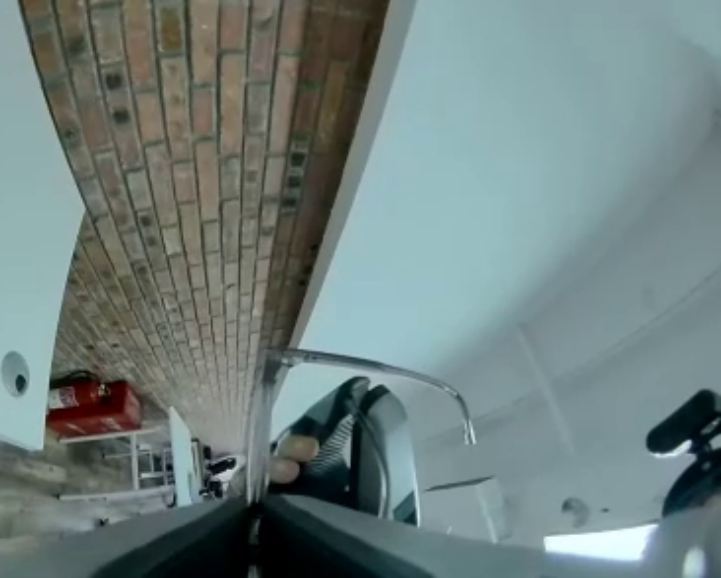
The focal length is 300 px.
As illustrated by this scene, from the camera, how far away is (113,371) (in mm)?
1088

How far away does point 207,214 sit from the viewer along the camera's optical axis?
75.6 centimetres

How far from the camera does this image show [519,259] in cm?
133.8

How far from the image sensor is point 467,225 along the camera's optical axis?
3.347 ft

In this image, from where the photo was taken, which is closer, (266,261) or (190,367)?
(266,261)

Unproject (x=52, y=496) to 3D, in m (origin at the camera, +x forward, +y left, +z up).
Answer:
(0.754, 1.594, -1.082)

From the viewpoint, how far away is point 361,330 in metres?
1.371

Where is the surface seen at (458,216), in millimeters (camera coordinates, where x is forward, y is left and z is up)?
(960, -299, 223)

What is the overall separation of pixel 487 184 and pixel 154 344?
1.375 m

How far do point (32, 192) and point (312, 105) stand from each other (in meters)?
0.609

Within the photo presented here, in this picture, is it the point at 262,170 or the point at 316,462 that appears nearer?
the point at 316,462

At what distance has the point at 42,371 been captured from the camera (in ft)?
0.899

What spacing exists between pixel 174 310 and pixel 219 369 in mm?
646

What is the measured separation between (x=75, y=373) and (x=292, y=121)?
1.473 m

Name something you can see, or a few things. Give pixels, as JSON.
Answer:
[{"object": "glasses", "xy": [367, 363]}]

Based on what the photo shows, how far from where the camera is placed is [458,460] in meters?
2.806

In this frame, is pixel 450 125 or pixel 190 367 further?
pixel 190 367

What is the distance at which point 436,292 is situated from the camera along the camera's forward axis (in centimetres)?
131.8
